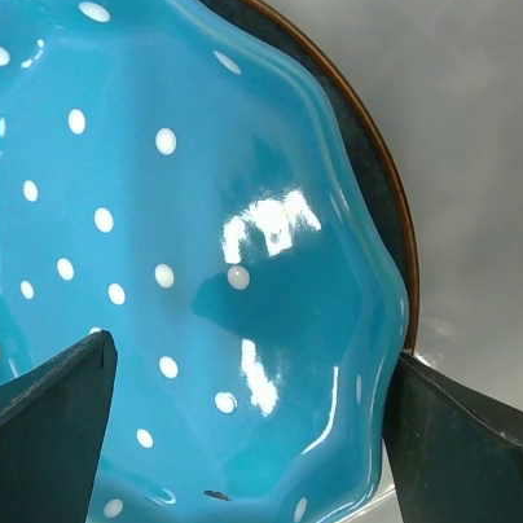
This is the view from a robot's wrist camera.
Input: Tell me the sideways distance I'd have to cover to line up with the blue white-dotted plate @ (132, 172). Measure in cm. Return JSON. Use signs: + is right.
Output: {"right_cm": -3.2}
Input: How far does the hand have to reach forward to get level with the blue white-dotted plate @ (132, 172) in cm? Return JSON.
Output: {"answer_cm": 4.7}
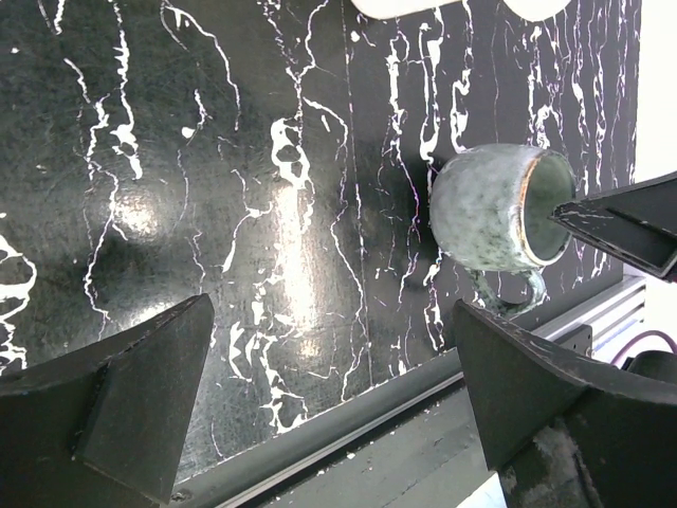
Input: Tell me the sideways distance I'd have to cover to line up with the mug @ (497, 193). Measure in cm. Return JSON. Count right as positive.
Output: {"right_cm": 10.4}
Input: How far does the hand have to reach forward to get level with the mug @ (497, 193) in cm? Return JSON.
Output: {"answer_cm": 12.5}
